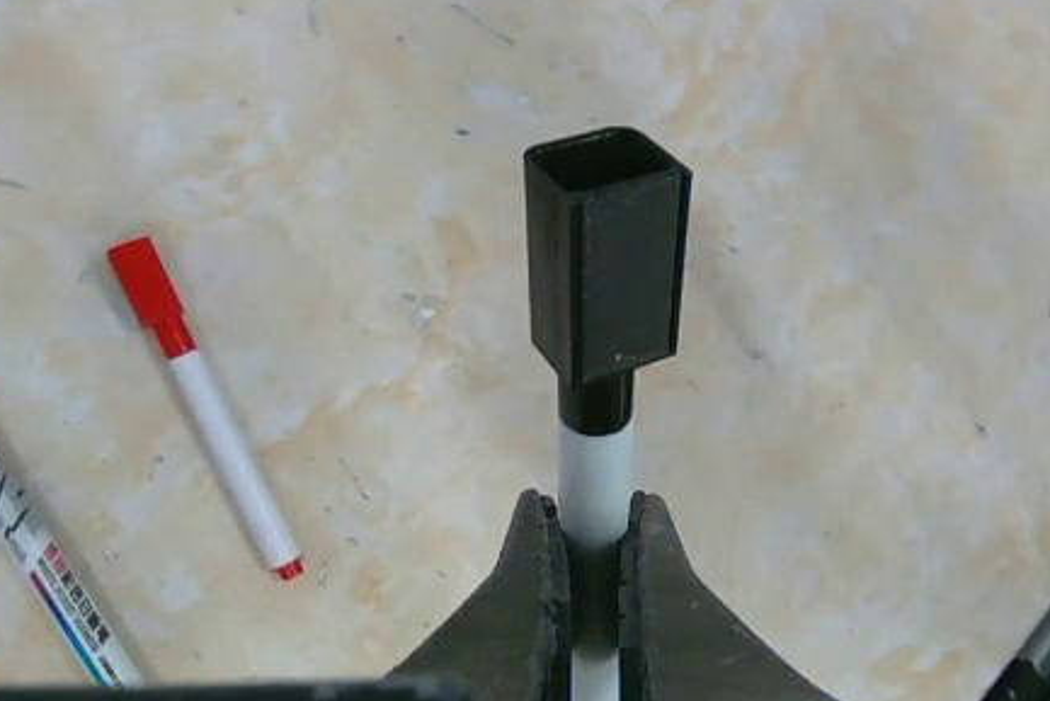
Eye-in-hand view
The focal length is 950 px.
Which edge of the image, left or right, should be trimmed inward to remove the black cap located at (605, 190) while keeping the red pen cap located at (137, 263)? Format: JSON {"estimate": "right"}
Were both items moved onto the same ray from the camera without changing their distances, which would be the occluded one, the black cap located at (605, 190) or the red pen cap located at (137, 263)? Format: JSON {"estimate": "the red pen cap"}
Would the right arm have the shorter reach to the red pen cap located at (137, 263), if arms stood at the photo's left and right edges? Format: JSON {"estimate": "no"}
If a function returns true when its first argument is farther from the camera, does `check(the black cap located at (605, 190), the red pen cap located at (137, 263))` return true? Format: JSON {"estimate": "no"}
